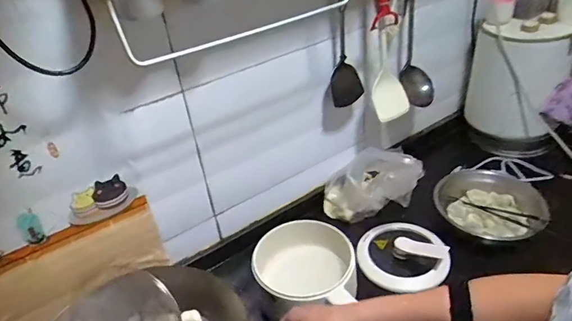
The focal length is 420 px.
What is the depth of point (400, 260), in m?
0.93
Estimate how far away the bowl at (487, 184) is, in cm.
104.0
